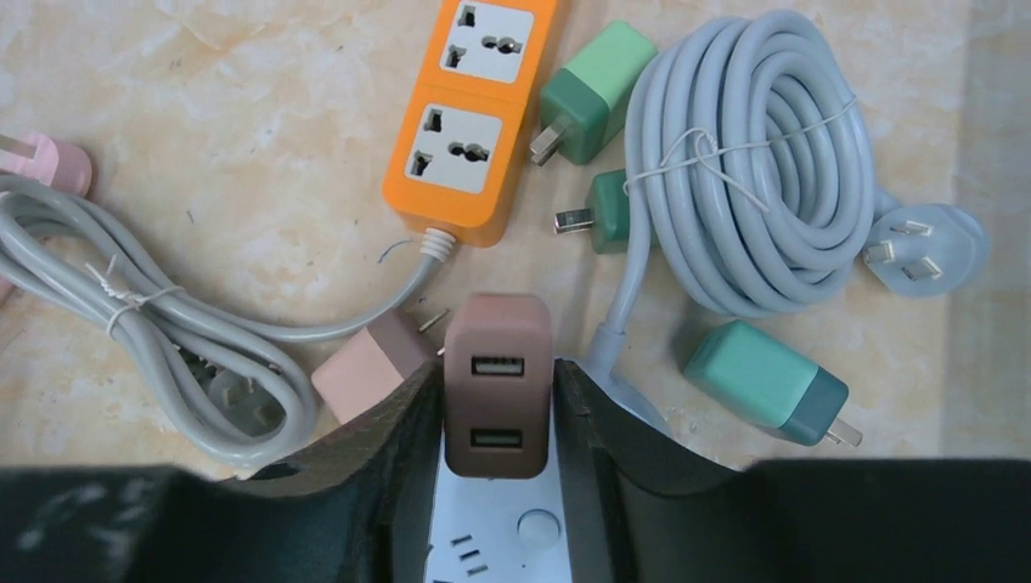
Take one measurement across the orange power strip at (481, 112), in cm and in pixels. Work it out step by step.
True size ≈ 5.3 cm
Opposite edges: (413, 91), (534, 128)
Apparent size = √((534 − 413)² + (128 − 91)²) = 127 px
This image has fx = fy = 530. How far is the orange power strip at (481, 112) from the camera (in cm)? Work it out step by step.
Distance from the camera = focal length × true size / apparent size = 530 × 5.3 / 127 = 22.1 cm
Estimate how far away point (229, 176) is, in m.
0.26
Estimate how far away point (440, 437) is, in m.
0.14
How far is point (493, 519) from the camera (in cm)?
17.9
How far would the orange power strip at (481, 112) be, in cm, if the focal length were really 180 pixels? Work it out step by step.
Distance from the camera = focal length × true size / apparent size = 180 × 5.3 / 127 = 7.5 cm
